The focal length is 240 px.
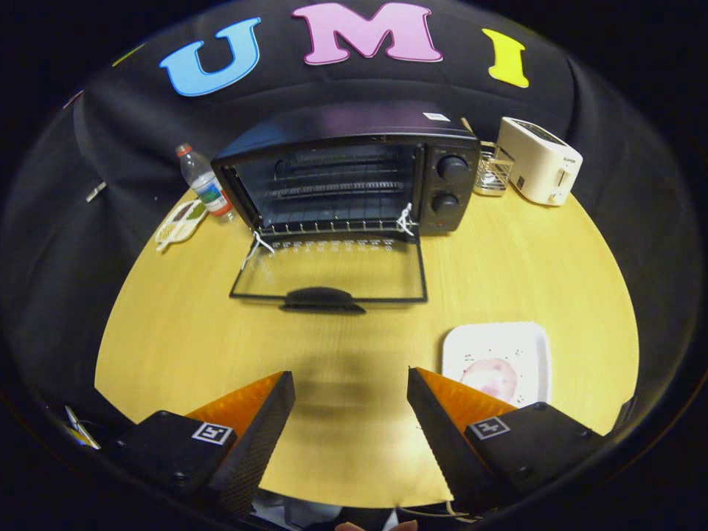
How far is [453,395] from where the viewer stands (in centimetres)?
9.8

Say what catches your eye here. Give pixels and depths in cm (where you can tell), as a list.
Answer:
- worktop (183,332): 30.1 cm
- food (491,376): 22.4 cm
- toaster oven (345,177)
- rack (493,171)

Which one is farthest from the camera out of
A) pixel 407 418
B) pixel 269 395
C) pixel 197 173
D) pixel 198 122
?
pixel 198 122

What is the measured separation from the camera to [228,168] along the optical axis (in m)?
0.260

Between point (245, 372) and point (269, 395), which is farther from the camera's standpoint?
point (245, 372)

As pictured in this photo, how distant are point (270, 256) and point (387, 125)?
30.3 centimetres

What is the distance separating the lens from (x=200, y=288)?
1.190 feet

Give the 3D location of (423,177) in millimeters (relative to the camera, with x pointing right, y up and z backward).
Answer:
(88, 128, -272)

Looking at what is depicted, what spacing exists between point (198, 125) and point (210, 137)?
74 mm

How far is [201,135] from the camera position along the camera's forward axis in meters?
0.508

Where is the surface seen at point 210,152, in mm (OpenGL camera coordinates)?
(-461, 422, -575)

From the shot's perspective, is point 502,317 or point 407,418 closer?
point 407,418

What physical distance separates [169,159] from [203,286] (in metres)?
0.627

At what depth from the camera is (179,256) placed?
0.433 metres

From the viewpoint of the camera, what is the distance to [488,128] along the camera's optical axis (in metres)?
0.509

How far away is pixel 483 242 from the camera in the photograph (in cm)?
38.0

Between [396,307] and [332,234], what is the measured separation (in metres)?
0.164

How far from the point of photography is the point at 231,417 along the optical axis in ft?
0.247
